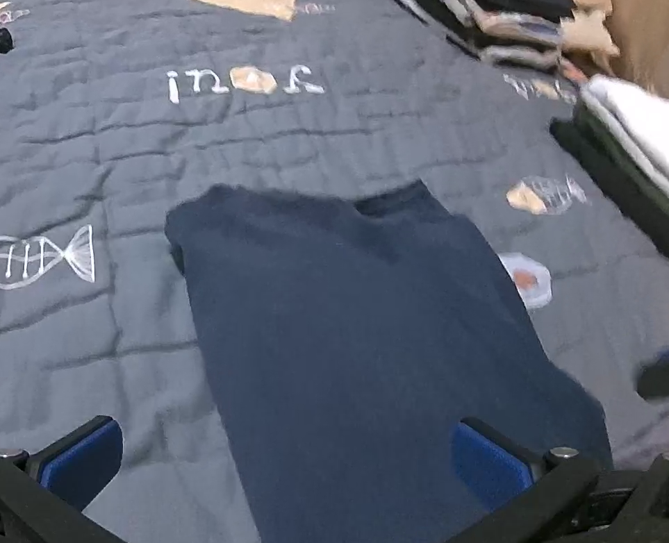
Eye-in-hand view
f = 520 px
the spot at pixel (167, 62) depth from viewpoint:
603 mm
sensor-to-navy blue shirt @ (362, 337) distance:
329 mm
the spot at pixel (497, 231) camera distance:
511 mm
estimated depth of the spot at pixel (296, 520):
248 mm
range to the spot at pixel (526, 519):
72 mm
the spot at pixel (481, 281) distance to camera:
386 mm
nearer to lens (the spot at pixel (474, 262) / the spot at pixel (190, 1)):
the spot at pixel (474, 262)
the spot at pixel (481, 281) to the navy blue shirt @ (362, 337) dist:
115 mm
